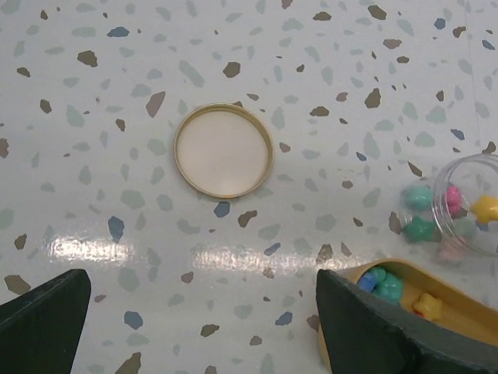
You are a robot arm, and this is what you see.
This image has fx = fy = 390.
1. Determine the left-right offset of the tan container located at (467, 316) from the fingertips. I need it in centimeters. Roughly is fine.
22 centimetres to the right.
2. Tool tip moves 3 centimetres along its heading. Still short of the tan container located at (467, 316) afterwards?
Yes.
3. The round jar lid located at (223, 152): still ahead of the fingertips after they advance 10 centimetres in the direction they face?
Yes.
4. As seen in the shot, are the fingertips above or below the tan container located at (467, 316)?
Above.
